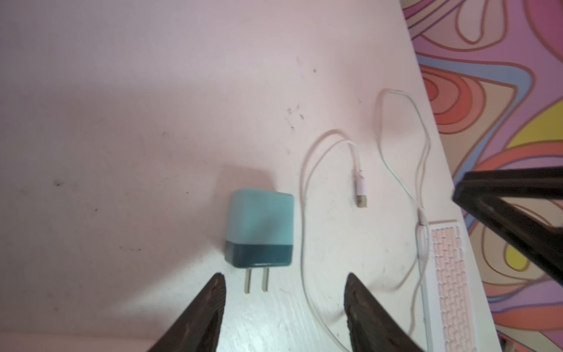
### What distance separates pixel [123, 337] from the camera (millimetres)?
It's roughly 100 mm from the lens.

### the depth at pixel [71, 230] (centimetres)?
9.6 cm or so.

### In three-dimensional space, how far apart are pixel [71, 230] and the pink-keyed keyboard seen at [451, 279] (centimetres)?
Somewhere around 41.9 cm.

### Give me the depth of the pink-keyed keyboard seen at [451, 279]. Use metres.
About 0.289 m.

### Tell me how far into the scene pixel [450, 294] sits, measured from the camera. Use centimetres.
It's 28.0 cm away.

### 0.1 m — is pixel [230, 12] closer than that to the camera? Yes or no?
No

